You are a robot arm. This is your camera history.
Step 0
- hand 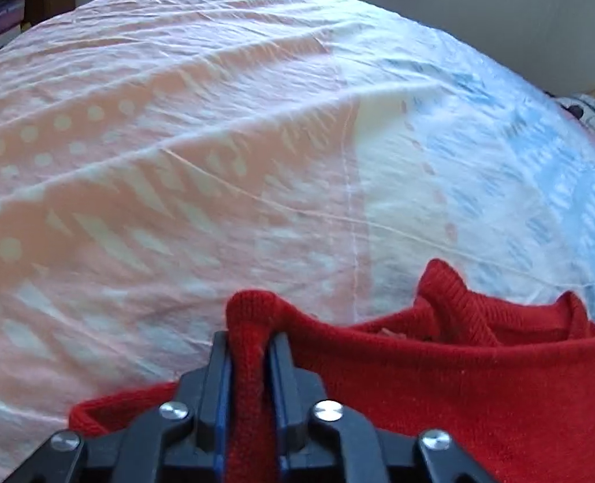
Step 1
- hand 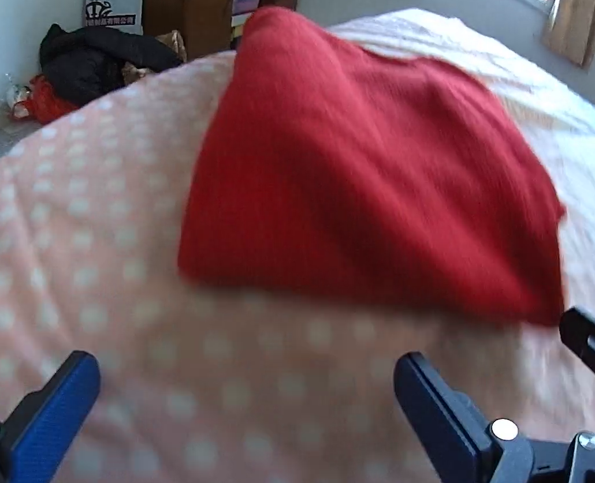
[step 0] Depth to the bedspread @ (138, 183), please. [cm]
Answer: 13.7 centimetres
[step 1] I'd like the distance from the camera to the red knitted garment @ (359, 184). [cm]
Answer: 12.1 centimetres
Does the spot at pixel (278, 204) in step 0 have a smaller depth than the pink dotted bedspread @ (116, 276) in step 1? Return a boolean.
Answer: false
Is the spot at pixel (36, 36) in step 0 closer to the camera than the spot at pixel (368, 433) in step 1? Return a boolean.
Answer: false
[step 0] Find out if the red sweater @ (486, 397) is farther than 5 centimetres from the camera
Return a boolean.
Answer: true
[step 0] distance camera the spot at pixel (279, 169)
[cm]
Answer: 18.8 centimetres
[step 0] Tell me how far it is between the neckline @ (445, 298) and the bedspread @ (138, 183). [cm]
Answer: 14.6 centimetres
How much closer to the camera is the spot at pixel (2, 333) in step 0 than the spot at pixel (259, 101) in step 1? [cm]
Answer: 5.2 centimetres
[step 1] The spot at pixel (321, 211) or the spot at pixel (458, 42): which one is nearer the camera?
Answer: the spot at pixel (321, 211)
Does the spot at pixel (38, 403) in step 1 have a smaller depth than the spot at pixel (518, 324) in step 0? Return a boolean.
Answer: true
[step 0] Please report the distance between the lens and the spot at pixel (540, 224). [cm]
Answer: 26.8 centimetres
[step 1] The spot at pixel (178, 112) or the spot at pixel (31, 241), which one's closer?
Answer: the spot at pixel (31, 241)
